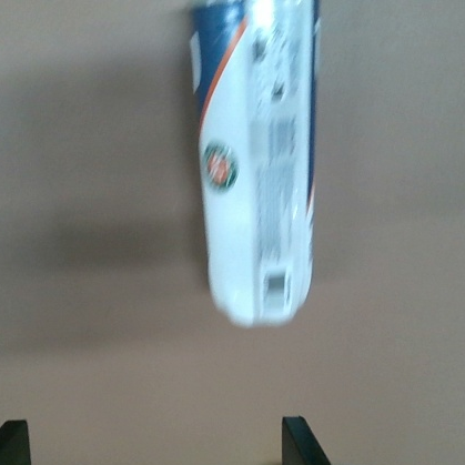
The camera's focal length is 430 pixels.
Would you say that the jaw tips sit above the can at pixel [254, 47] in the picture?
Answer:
no
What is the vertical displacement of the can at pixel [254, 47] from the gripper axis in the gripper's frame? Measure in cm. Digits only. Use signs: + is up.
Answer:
16.8
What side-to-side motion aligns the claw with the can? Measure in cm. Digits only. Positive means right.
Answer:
4.8
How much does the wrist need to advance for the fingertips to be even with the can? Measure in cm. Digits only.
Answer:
8.0
